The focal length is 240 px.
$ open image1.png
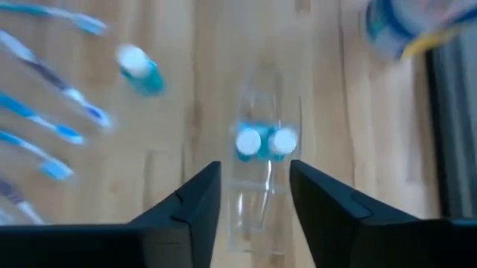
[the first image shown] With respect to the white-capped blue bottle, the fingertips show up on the right side of the frame.
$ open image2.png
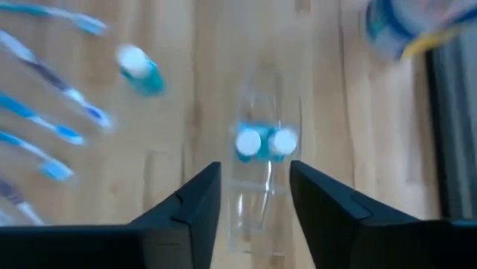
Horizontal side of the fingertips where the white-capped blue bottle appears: left
